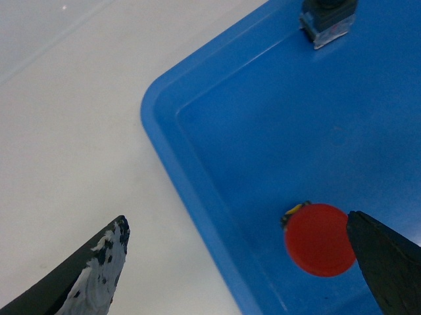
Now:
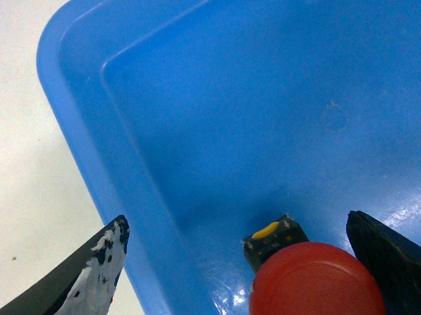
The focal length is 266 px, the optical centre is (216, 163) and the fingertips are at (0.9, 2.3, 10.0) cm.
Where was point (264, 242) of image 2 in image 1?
[293, 216]
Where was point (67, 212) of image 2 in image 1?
[158, 211]
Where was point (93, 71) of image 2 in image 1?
[171, 117]
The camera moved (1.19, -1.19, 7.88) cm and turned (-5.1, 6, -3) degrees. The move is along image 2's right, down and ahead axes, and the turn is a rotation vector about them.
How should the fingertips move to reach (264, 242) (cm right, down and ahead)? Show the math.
In image 1: (293, 216)
Lens distortion: small
Corrected for the turn = (293, 216) rotated by (5.1, -6, 3) degrees = (261, 194)
Disparity in y = 194 − 242 = -48 px
Pixels from centre = 194 − 163 = 31 px
Depth = (focal length × move down − pixels from centre × move ahead) ÷ disparity = (266 × (-1.19) − 31 × 7.88) ÷ (-48) = (-316.54 − 244.28) ÷ (-48) = -560.82 ÷ (-48) = 11.7 cm
Right of the camera = (x − centre x) × depth ÷ focal length = (264 − 216) × 11.7 ÷ 266 = 2.1 cm
Down from the camera = (y − centre y) × depth ÷ focal length = (242 − 163) × 11.7 ÷ 266 = 3.5 cm
Offset = (right, down, depth) − fingertips = (2.1, 3.5, 11.7) − (0.9, 2.3, 10.0) = (1.2, 1.2, 1.7) cm
Between the fingers? no
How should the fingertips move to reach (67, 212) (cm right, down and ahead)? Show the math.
In image 1: (158, 211)
Lens distortion: small
Corrected for the turn = (158, 211) rotated by (5.1, -6, 3) degrees = (127, 184)
Disparity in x = 127 − 67 = 60 px
Pixels from centre = 127 − 216 = -89 px
Depth = (focal length × move right − pixels from centre × move ahead) ÷ disparity = (266 × 1.19 − (-89) × 7.88) ÷ 60 = (316.54 − (-701.32)) ÷ 60 = 1017.86 ÷ 60 = 17.0 cm
Right of the camera ≈ -9.7 cm
Down from the camera ≈ 3.2 cm
Offset = (right, down, depth) − fingertips = (-9.7, 3.2, 17.0) − (0.9, 2.3, 10.0) = (-10.6, 0.9, 7.0) cm
Between the fingers? no
